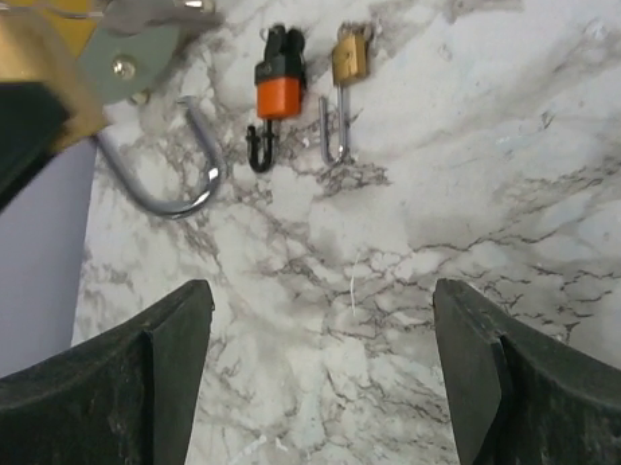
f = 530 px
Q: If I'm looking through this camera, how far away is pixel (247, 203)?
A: 445 millimeters.
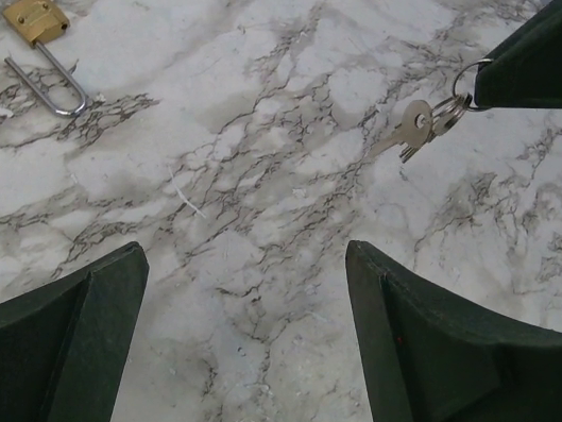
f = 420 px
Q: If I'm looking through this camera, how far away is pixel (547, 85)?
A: 140 millimeters.
